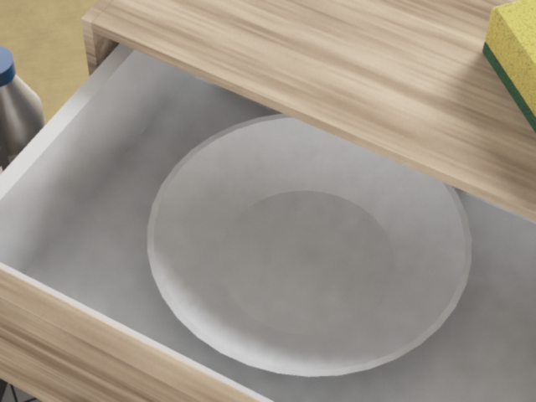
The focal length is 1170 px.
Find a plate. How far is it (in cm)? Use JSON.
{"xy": [306, 249], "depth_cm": 53.5}
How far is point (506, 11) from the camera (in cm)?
48.8
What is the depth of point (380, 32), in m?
0.516
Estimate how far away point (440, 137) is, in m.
0.479
